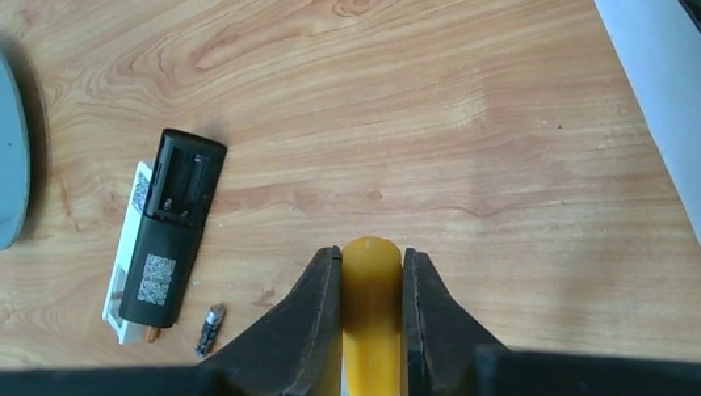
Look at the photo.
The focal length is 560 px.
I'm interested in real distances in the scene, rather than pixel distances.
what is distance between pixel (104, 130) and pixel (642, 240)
~41.0 centimetres
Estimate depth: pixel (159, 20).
~39.7 centimetres
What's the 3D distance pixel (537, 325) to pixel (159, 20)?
~32.2 centimetres
